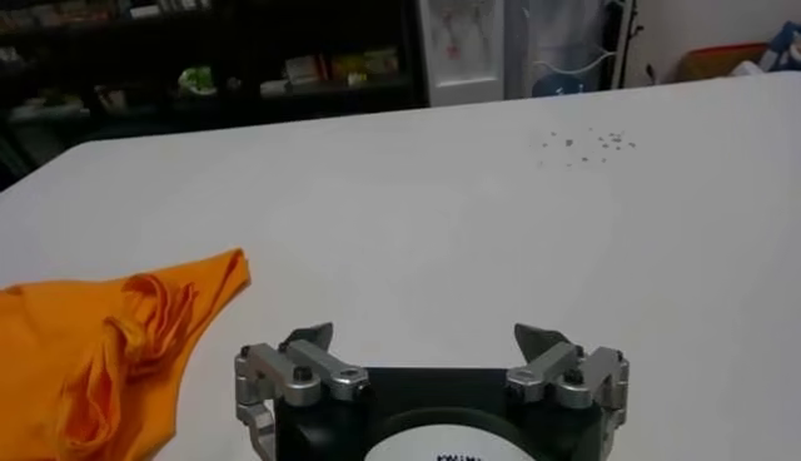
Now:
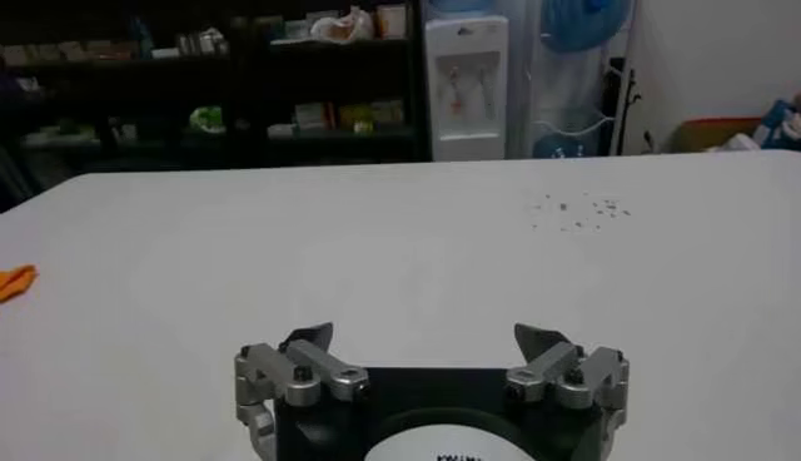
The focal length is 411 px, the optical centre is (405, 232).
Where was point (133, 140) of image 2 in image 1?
[123, 108]
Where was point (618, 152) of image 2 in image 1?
[620, 87]
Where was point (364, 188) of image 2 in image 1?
[367, 138]
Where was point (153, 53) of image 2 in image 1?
[132, 12]
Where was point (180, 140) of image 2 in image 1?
[171, 104]
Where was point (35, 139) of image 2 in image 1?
[22, 113]
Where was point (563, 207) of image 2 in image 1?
[569, 143]
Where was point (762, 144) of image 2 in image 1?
[768, 70]
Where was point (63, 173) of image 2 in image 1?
[56, 147]
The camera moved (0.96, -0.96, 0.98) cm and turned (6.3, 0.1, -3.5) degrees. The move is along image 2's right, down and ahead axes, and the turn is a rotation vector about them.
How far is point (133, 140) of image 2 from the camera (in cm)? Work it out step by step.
Same point in image 1: (123, 108)
Lens distortion: small
Without the rotation = (123, 108) rotated by (-6.3, -0.1, 3.5) degrees = (137, 139)
Parallax in x = 137 − 133 = 4 px, too small to triangulate
Depth by eye ≈ 202.9 cm
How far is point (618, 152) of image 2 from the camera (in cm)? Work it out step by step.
Same point in image 1: (620, 87)
Lens distortion: small
Without the rotation = (620, 87) rotated by (-6.3, -0.1, 3.5) degrees = (619, 149)
Parallax in y = 149 − 152 = -3 px, too small to triangulate
Depth by eye ≈ 183.2 cm
